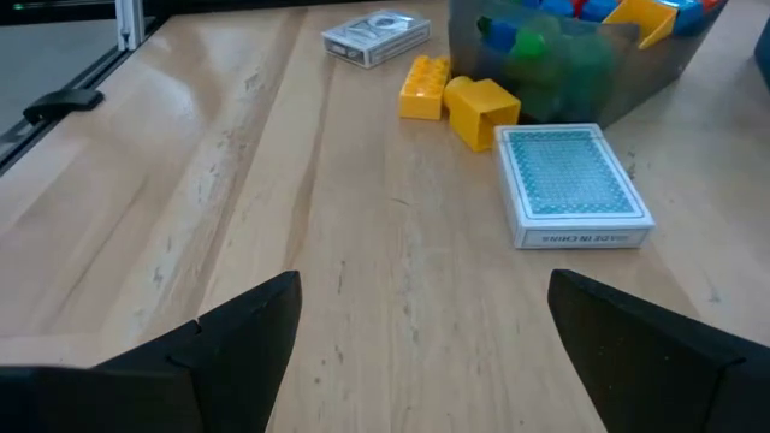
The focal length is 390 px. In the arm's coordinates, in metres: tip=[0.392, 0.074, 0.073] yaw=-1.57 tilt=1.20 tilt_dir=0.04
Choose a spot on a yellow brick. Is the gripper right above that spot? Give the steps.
Yellow brick: pixel (421, 94)
Where the gripper would land: (429, 398)
Offset right in the image ≈ 0.011 m (as if seen from straight overhead; perspective puts the point's pixel left of the landing spot)
Offset up in the image ≈ 0.210 m
Image right, in the arm's axes = (cos(yaw), sin(yaw)) = (cos(-1.57), sin(-1.57)) = (0.001, -1.000)
Image up, in the arm's axes = (-sin(yaw), cos(yaw)) = (1.000, 0.001)
Move = offset right × image right + offset up × image up = 0.011 × (0.001, -1.000) + 0.210 × (1.000, 0.001) = (0.210, -0.011) m
Target = tip + move = (0.392, 0.074) + (0.210, -0.011) = (0.602, 0.063) m
Distance to move = √(0.210² + (-0.011)²) = 0.210 m
Lined up (within 0.02 m)? 0.210 ≥ 0.02, so no
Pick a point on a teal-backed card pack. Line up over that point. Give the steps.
Teal-backed card pack: pixel (575, 208)
Where the gripper would land: (429, 398)
Offset right in the image ≈ 0.082 m
Offset up in the image ≈ 0.085 m
Image right, in the arm's axes = (cos(yaw), sin(yaw)) = (cos(-1.57), sin(-1.57)) = (0.001, -1.000)
Image up, in the arm's axes = (-sin(yaw), cos(yaw)) = (1.000, 0.001)
Move = offset right × image right + offset up × image up = 0.082 × (0.001, -1.000) + 0.085 × (1.000, 0.001) = (0.085, -0.082) m
Target = tip + move = (0.392, 0.074) + (0.085, -0.082) = (0.477, -0.008) m
Distance to move = √(0.085² + (-0.082)²) = 0.118 m
Lined up already (within 0.02 m)? 0.118 ≥ 0.02, so no
